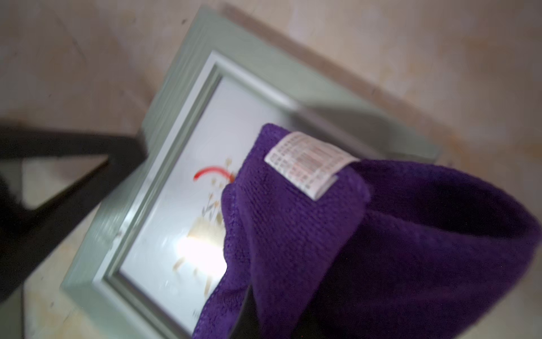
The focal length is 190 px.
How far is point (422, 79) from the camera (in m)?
0.106
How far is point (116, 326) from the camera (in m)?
0.125
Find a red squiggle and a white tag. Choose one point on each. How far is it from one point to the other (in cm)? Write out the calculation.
Red squiggle: pixel (213, 168), depth ≈ 12.5 cm
White tag: pixel (307, 160), depth ≈ 7.1 cm
Offset across the image ≈ 5.2 cm
Depth offset = 12.5 - 7.1 = 5.4 cm
Total distance = √(offset across the image² + depth offset²) = √(5.2² + 5.4²) = 7.5 cm
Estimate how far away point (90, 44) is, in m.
0.150
